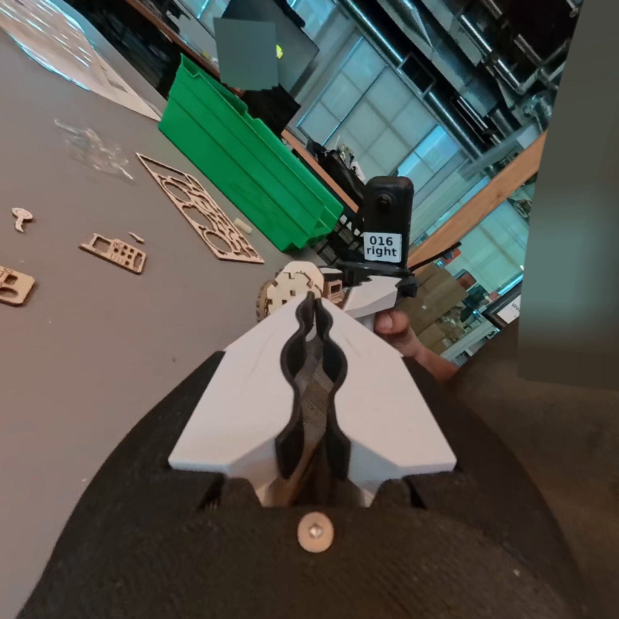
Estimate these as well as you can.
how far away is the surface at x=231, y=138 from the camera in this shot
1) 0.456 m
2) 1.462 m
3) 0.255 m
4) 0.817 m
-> 1
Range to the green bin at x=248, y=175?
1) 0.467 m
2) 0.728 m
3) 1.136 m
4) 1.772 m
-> 1
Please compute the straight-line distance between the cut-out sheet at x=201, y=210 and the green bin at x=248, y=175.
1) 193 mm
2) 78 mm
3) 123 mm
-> 3
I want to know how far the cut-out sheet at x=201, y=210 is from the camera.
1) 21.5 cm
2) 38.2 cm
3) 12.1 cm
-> 2
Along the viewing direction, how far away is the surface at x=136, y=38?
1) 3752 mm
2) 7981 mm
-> 1
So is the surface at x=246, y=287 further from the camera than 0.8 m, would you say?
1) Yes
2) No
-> 2
